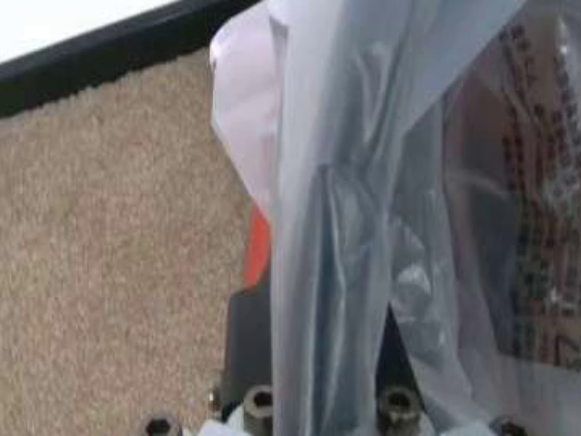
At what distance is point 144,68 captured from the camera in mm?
493

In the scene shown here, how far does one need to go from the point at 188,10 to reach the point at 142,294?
0.624ft

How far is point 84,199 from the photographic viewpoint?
46.1 cm

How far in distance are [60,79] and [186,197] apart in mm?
142

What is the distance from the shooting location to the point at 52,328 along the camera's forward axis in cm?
42.8

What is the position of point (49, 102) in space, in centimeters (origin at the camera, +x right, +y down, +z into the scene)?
(-22.6, -8.1, 48.4)

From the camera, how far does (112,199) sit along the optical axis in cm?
46.1

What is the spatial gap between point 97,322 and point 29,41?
18.7 cm

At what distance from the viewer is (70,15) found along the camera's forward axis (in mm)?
433

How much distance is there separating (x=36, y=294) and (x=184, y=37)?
216mm

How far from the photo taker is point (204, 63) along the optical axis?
49.8cm

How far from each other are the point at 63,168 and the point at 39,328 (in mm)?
112

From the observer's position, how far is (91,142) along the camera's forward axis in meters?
0.475

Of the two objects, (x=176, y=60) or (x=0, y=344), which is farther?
(x=176, y=60)

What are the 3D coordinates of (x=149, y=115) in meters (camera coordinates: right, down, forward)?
(-0.130, -0.070, 0.483)

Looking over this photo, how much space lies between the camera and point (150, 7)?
0.454 metres

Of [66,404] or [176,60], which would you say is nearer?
[66,404]

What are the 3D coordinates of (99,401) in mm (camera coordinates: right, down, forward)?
(-156, 112, 412)

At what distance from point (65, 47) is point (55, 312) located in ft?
0.566

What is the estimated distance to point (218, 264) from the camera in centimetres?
44.6
